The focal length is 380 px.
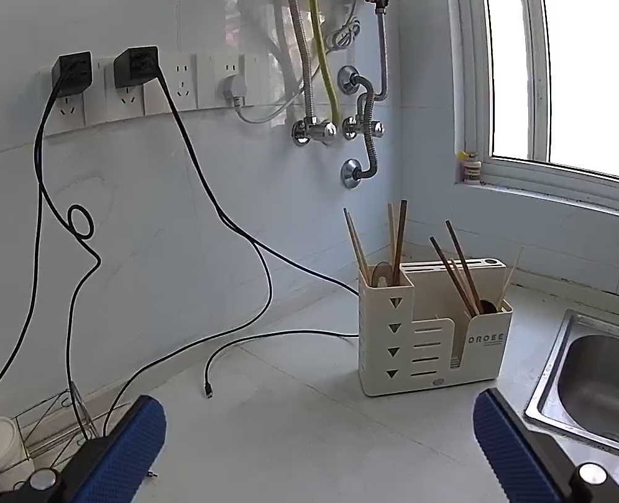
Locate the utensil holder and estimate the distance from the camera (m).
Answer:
(429,344), 0.476 m

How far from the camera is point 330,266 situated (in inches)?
32.87

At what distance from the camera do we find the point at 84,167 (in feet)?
1.405

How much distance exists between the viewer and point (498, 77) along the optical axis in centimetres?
81.1

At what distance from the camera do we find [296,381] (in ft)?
1.812

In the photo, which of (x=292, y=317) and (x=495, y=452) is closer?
(x=495, y=452)

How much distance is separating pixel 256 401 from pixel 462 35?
93.3 centimetres

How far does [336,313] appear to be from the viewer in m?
0.748

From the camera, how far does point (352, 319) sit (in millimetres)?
719

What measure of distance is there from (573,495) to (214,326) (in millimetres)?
628

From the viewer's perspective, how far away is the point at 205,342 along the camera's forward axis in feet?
2.029

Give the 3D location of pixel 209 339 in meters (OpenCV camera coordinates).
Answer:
(-0.174, 0.149, 0.628)

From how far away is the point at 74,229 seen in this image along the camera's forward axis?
1.426 feet

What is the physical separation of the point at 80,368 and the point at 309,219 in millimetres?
500

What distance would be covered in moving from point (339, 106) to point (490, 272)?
1.506 ft

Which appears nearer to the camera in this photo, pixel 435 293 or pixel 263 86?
pixel 435 293

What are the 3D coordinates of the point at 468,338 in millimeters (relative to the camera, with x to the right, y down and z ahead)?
(216, 114, 475)
